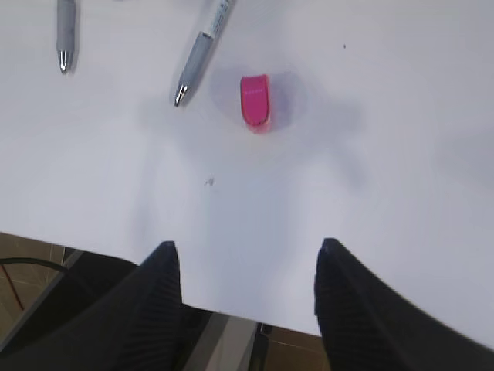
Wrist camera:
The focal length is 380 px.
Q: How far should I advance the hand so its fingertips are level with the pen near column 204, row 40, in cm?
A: approx. 19.4 centimeters
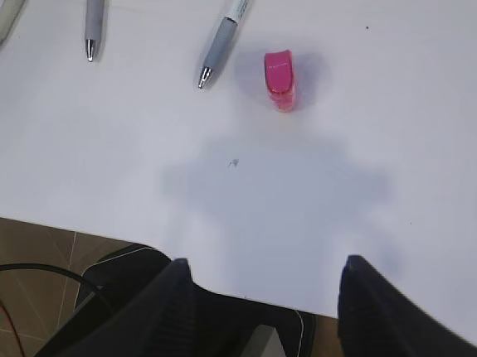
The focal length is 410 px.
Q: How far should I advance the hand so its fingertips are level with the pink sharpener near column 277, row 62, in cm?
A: approx. 18.5 centimeters
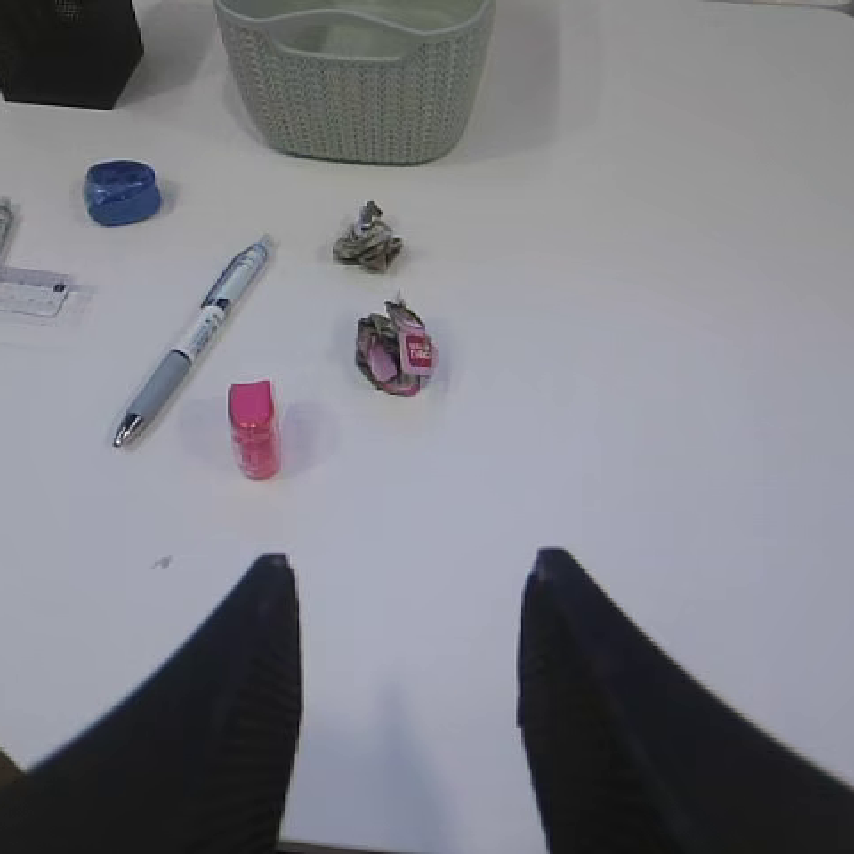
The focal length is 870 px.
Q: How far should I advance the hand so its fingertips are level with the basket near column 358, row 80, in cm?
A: approx. 40.1 centimeters
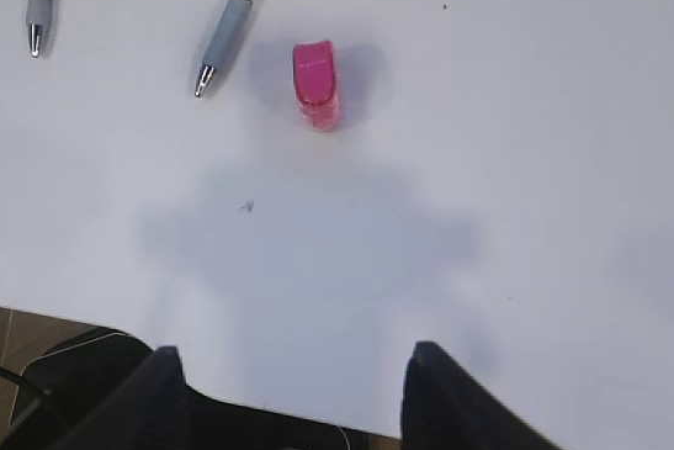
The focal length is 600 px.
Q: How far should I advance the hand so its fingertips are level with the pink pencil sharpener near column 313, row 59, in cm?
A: approx. 18.4 centimeters
